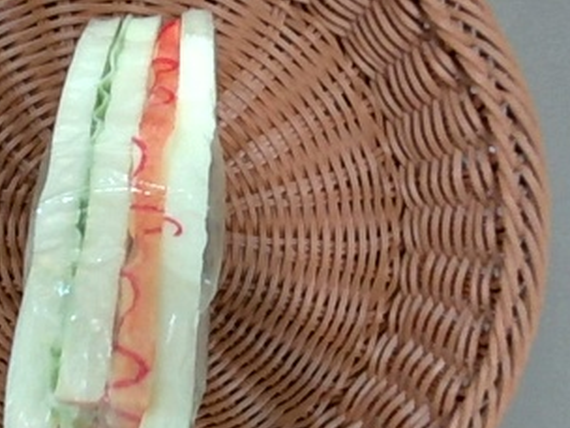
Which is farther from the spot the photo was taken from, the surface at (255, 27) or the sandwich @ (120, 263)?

The surface at (255, 27) is more distant.

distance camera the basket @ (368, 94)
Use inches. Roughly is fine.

The camera is 11 inches from the basket @ (368, 94).

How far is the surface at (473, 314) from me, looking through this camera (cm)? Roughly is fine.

It's about 27 centimetres away.

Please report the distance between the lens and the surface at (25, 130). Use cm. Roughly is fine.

26 centimetres, roughly.

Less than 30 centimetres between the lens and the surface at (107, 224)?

yes

